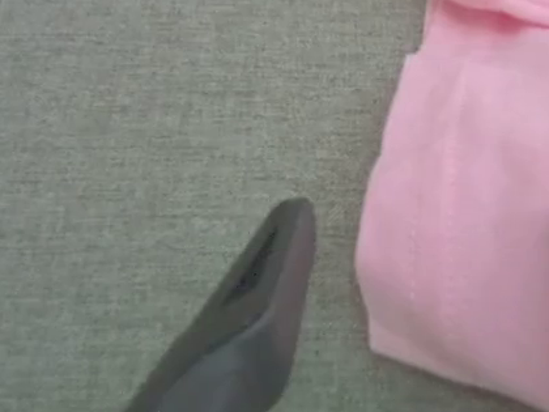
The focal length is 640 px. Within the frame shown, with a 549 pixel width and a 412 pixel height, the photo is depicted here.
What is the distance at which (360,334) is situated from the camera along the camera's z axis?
0.406 feet

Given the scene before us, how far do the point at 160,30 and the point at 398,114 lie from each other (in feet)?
0.213

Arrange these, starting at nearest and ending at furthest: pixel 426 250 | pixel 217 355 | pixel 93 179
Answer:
pixel 217 355, pixel 426 250, pixel 93 179

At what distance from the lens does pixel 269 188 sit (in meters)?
0.140

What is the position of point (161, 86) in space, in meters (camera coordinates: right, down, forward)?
(-0.026, -0.028, 0.157)

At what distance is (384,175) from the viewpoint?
133mm

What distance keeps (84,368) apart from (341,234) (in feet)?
0.175

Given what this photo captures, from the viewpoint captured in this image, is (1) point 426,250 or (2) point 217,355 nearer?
(2) point 217,355

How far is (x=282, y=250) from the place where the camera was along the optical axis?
0.315 ft

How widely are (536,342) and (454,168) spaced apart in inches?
1.53

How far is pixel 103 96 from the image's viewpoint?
6.17 inches

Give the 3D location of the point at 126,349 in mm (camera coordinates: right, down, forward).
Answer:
(-27, 26, 126)

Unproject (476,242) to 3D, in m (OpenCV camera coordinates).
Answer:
(0.038, 0.007, 0.119)

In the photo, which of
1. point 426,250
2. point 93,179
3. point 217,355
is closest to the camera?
point 217,355

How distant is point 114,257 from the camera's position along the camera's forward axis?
0.446 ft

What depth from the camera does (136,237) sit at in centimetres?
13.8

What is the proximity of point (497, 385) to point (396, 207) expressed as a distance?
3.9 cm

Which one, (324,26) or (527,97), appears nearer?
(527,97)

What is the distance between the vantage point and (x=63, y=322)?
0.428ft

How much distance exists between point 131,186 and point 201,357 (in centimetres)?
7.1

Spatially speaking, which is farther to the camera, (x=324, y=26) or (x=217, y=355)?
(x=324, y=26)

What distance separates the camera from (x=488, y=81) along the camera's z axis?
0.138 meters

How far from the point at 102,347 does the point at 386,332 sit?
5.2 centimetres
